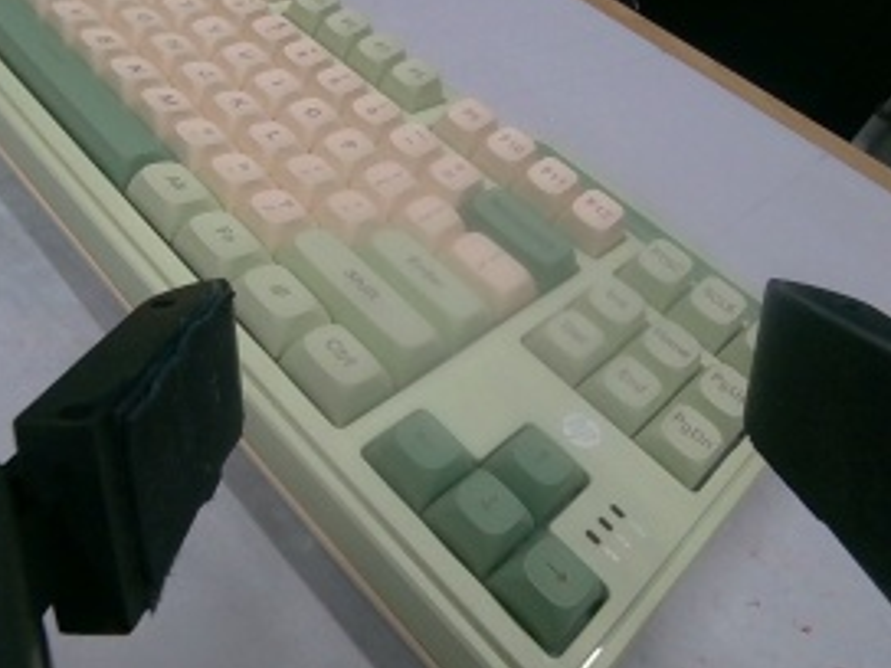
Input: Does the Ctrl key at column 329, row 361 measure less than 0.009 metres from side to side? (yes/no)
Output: No.
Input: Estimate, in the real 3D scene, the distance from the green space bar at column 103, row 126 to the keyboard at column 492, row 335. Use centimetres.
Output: About 12.5 centimetres.
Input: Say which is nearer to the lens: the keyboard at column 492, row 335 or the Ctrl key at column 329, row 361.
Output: The Ctrl key.
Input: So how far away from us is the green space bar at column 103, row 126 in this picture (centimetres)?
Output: About 20.2 centimetres.
